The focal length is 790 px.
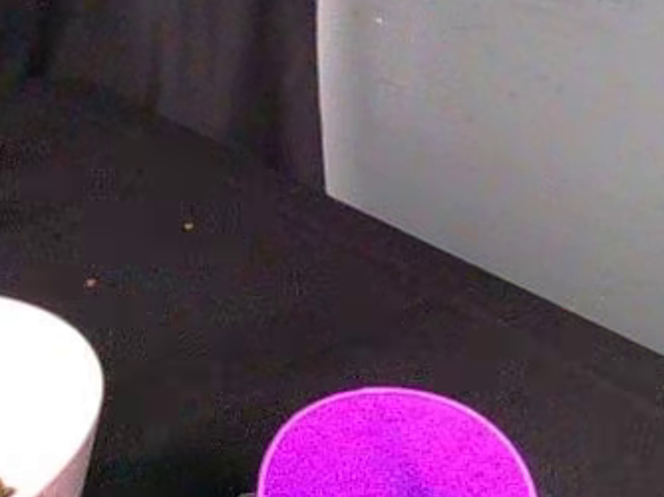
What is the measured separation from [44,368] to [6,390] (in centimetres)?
2.1

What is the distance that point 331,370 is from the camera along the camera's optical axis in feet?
1.255

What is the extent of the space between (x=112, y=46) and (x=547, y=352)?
26.78 inches

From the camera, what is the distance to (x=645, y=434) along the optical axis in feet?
1.115

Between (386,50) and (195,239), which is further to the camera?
(386,50)

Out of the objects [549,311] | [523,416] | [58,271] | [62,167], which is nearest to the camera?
[523,416]

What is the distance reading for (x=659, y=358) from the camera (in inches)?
15.05

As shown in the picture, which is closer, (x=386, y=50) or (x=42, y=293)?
(x=42, y=293)

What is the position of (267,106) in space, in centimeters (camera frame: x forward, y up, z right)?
(91.0, 16.6, -7.5)

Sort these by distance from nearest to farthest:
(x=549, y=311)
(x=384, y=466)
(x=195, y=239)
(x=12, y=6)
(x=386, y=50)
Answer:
(x=384, y=466)
(x=549, y=311)
(x=195, y=239)
(x=12, y=6)
(x=386, y=50)

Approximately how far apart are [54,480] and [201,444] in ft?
0.490

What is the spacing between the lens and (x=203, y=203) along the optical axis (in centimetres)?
55.2

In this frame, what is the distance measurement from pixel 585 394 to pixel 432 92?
1.806 feet

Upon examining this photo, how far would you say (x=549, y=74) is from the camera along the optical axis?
741 millimetres

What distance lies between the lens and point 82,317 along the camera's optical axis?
0.421 metres

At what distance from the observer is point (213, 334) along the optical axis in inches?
16.15

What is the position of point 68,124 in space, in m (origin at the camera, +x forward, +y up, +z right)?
(0.698, 0.111, -0.235)

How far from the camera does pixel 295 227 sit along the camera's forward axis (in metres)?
0.517

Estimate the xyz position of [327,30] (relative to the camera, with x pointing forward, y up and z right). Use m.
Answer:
(0.963, 0.269, -0.006)

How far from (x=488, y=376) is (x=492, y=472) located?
0.763 ft

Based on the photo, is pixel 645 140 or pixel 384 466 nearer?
pixel 384 466

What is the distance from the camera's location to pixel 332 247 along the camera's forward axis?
49.3 centimetres

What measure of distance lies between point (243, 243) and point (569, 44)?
0.397m
